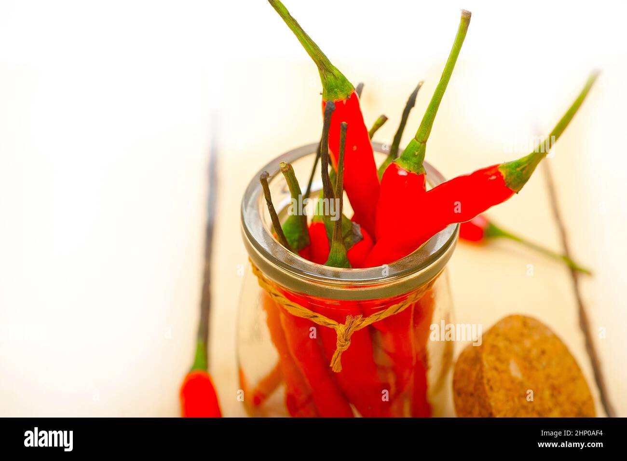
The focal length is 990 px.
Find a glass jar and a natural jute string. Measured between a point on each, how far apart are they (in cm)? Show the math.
Glass jar: at (340, 320), depth ≈ 25.1 cm
Natural jute string: at (333, 324), depth ≈ 24.7 cm
Gap in the image plane ≈ 0.2 cm
Depth gap = 25.1 - 24.7 = 0.4 cm
Total distance = sqrt(gap in the image plane^2 + depth gap^2) = sqrt(0.2^2 + 0.4^2) = 0.4 cm
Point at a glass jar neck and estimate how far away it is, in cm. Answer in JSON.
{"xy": [332, 276], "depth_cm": 23.8}
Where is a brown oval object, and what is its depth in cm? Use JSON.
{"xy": [520, 375], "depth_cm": 28.2}
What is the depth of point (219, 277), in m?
0.34
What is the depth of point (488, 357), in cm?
28.3
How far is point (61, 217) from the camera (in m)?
0.36
